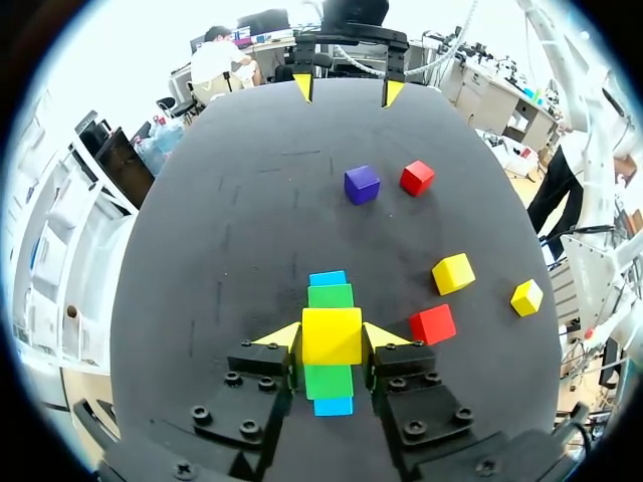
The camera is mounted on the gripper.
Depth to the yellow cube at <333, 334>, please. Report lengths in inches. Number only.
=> 4.2
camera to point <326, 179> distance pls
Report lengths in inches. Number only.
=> 10.7
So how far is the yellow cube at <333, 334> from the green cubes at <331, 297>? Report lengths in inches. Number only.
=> 1.5
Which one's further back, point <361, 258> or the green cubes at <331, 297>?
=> point <361, 258>
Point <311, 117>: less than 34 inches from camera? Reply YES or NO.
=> YES.
